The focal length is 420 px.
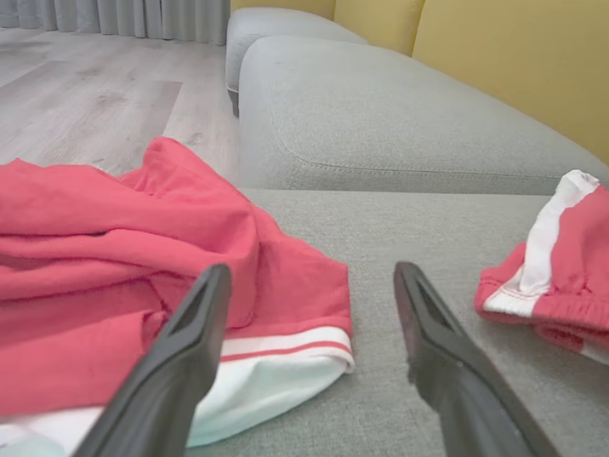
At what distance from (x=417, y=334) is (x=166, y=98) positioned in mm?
1958

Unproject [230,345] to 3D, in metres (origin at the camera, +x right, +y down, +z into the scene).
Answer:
(-0.031, 0.049, 0.173)

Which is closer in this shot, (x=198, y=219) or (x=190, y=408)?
(x=190, y=408)

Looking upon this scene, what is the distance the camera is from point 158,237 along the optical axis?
0.18m

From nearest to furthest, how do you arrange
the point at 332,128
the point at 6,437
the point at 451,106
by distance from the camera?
the point at 6,437 → the point at 332,128 → the point at 451,106

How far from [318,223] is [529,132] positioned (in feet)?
1.76

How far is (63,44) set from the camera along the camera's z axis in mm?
2618

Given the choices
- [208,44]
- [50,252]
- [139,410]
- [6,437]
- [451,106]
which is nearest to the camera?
[139,410]

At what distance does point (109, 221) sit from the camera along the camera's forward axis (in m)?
0.18

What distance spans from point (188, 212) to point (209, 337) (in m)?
0.12

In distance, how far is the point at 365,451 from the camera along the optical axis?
0.15m

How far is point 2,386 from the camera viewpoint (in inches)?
5.24

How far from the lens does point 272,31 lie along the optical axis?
157.0 centimetres

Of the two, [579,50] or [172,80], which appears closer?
[579,50]

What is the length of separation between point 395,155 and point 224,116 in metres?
1.28

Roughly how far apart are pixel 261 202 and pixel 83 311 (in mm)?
186

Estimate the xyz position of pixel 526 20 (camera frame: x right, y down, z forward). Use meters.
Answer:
(0.497, -0.467, 0.928)

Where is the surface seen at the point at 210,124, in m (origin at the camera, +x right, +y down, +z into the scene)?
(-0.357, -0.395, 1.603)

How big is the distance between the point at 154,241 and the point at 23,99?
6.030ft

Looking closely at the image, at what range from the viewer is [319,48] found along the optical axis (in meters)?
1.12

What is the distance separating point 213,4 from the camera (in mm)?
3147

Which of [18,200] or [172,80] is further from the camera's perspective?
[172,80]

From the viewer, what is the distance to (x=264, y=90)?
32.14 inches
